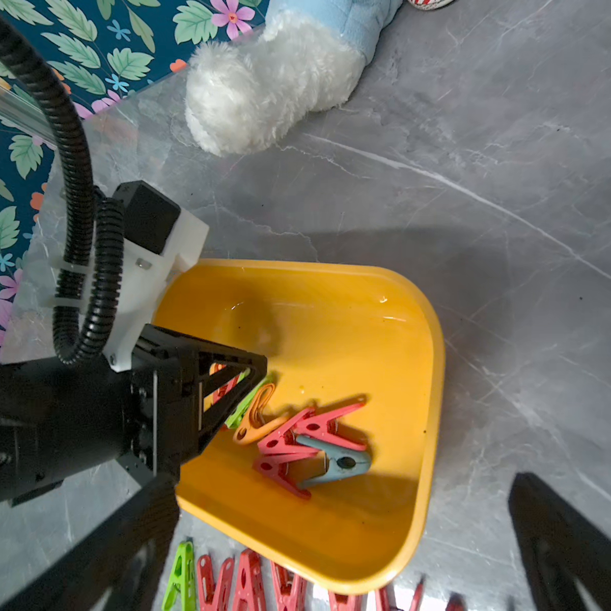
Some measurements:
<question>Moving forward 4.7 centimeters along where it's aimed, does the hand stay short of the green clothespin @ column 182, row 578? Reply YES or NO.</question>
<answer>YES.</answer>
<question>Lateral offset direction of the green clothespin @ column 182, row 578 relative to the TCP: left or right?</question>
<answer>Left.</answer>
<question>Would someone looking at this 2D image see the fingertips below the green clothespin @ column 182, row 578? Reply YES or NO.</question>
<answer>NO.</answer>
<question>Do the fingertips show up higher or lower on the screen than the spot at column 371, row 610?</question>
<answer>Higher.</answer>
